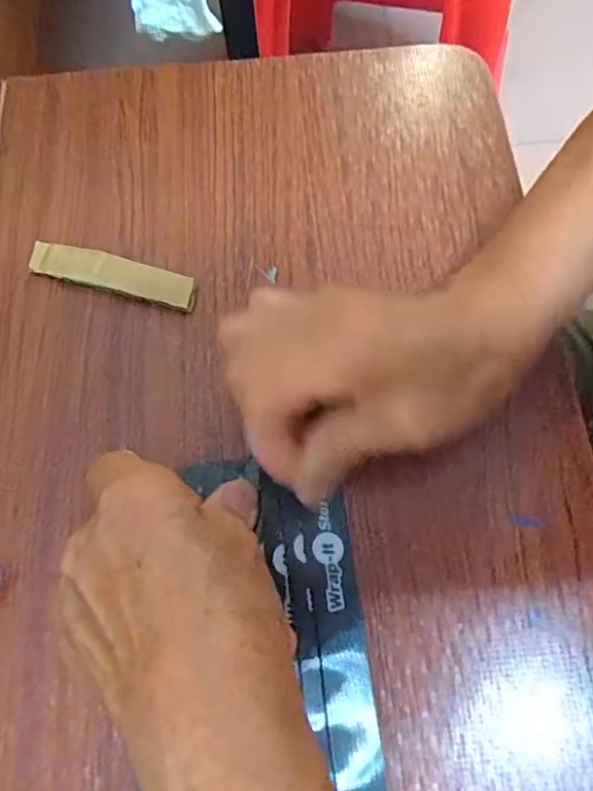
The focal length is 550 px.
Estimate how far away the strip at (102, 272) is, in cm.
27.8
